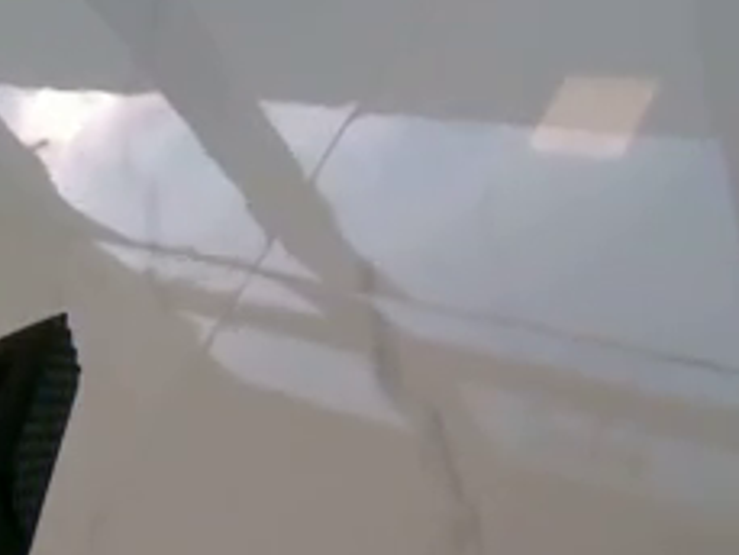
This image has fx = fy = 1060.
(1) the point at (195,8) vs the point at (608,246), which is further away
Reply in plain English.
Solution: It would be the point at (195,8).
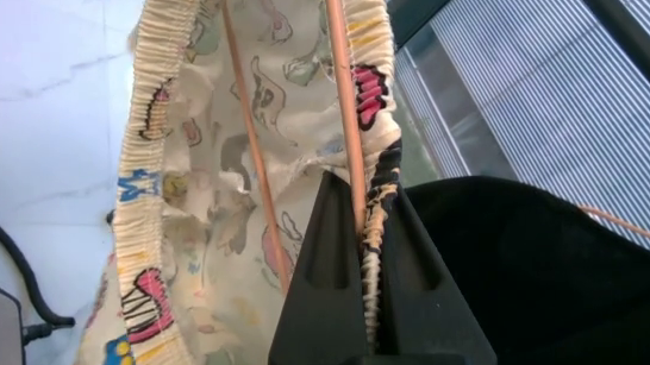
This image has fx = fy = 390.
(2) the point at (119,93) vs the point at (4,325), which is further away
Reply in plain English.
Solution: It would be the point at (119,93).
